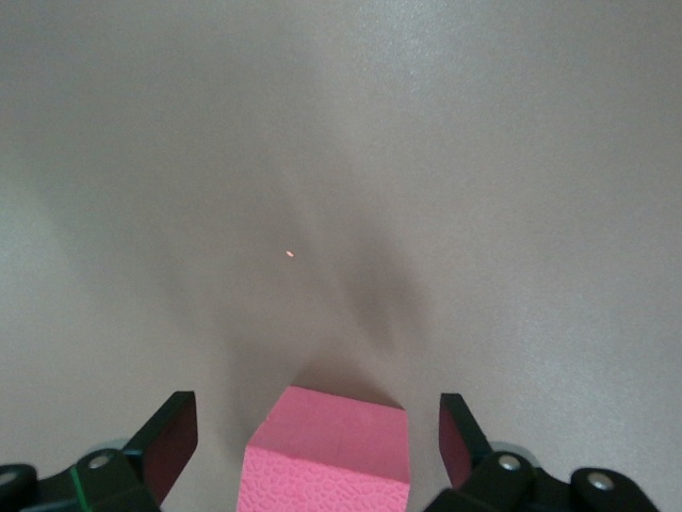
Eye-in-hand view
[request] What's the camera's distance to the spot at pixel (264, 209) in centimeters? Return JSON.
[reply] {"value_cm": 20.1}
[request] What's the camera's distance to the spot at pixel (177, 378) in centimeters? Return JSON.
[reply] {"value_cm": 21.3}
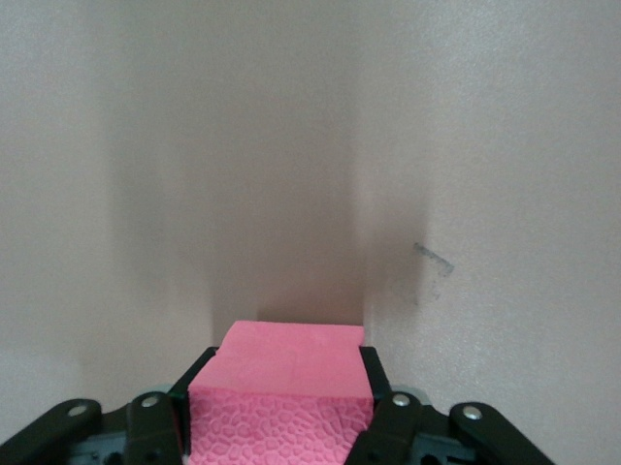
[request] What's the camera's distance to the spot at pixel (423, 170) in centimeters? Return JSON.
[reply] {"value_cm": 15.9}
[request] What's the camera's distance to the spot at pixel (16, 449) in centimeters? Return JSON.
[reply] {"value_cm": 9.1}
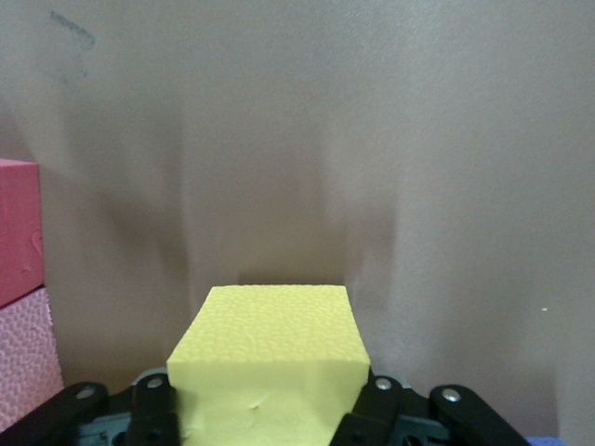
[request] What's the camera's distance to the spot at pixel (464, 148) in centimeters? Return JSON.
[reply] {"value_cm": 15.2}
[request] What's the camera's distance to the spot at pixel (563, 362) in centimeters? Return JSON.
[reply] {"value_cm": 17.2}
